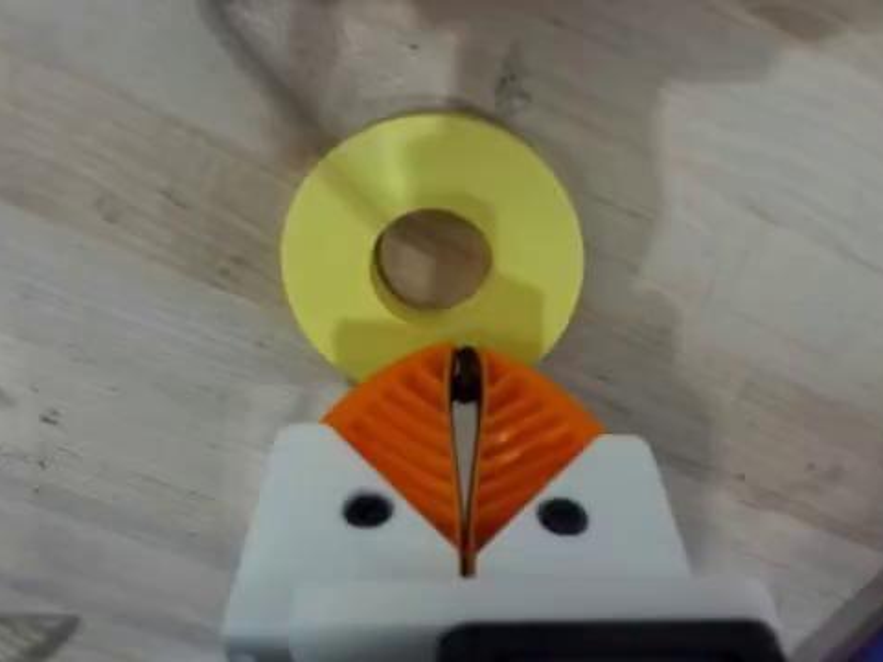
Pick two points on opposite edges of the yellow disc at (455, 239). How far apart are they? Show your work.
Real span ≈ 8.6 cm
Opposite edges: (282, 256), (579, 228)
Span in the image = √((579 − 282)² + (256 − 228)²) = 298 px
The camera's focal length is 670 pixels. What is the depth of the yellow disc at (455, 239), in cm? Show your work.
Distance = focal length × real span / span in the image = 670 × 8.6 / 298 = 19.3 cm
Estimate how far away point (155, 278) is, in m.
0.215
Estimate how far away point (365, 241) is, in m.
0.194
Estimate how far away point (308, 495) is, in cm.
14.3
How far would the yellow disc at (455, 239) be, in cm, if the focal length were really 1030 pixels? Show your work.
Distance = focal length × real span / span in the image = 1030 × 8.6 / 298 = 29.7 cm
